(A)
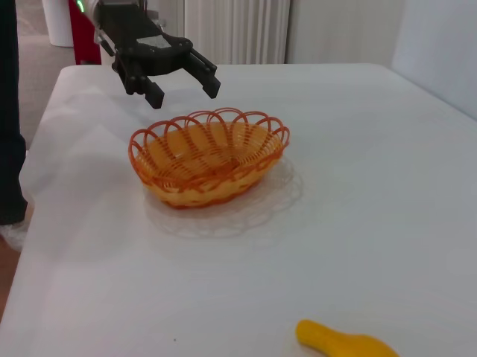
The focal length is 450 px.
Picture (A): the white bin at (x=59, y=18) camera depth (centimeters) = 299.0
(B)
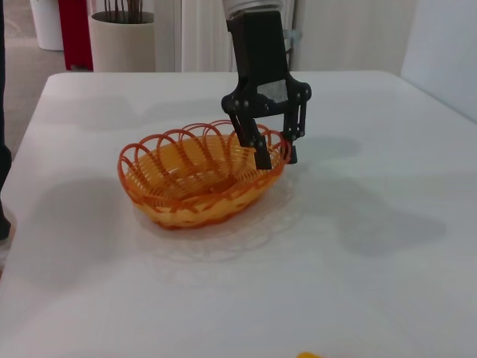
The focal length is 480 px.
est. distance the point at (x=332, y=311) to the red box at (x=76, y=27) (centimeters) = 270.4
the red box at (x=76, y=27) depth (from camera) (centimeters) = 269.9
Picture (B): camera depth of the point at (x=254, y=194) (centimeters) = 43.3
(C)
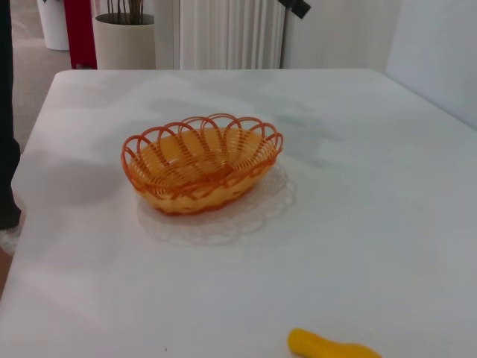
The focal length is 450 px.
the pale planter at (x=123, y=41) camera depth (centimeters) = 222.6
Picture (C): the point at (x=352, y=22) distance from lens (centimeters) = 110.4
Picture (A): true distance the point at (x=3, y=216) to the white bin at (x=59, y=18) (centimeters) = 197.7
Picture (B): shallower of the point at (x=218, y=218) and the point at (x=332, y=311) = point at (x=332, y=311)
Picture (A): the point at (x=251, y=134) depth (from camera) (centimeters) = 49.0
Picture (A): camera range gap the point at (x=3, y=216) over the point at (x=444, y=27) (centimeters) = 74.5
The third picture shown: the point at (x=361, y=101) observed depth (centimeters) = 73.5
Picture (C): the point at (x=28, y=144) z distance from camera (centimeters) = 53.2
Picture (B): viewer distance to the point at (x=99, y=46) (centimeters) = 228.4
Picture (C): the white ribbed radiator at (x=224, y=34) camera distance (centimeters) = 176.8
